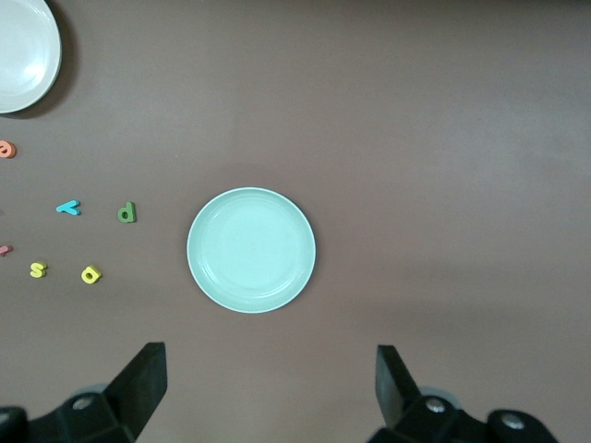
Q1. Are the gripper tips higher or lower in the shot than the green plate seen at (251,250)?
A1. lower

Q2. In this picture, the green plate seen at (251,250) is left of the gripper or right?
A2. left

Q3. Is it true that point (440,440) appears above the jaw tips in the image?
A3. no

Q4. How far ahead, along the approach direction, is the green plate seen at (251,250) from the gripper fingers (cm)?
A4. 40.8 cm

